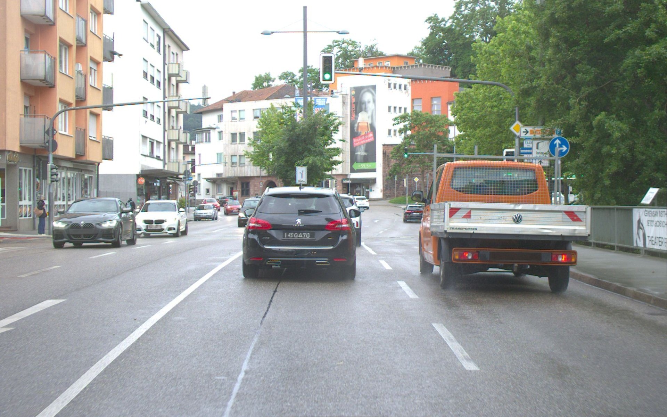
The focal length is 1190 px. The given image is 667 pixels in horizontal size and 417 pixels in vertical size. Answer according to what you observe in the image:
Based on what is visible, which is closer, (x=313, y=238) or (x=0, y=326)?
(x=0, y=326)

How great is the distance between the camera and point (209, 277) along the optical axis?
17884mm

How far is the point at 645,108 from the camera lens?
1507 inches

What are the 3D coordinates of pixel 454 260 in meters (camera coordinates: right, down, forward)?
(1.85, 0.85, 17.92)

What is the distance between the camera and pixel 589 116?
3782 centimetres

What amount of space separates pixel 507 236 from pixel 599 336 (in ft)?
13.5

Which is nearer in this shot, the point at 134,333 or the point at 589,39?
the point at 134,333

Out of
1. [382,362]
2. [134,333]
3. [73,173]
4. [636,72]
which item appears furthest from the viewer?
[73,173]

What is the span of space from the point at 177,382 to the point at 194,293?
667 centimetres

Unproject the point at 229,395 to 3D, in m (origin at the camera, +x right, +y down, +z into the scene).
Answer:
(-0.72, 1.34, 8.40)

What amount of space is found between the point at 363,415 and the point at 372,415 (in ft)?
0.19

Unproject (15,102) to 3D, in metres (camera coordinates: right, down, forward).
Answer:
(-13.49, -4.32, 50.88)

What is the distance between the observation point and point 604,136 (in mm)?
37065

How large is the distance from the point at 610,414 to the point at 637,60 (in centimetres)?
2997

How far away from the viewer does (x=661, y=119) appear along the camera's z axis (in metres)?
36.6

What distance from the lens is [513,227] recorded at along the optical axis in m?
15.8

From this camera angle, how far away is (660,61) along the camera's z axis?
3855cm

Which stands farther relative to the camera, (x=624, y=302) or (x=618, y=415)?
(x=624, y=302)

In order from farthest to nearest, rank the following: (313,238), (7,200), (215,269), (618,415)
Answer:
(7,200) > (215,269) > (313,238) > (618,415)

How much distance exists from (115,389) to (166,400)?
0.58m

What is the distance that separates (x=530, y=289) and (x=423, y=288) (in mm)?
1606

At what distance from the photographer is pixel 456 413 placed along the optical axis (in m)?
7.92

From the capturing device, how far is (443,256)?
18.6 metres
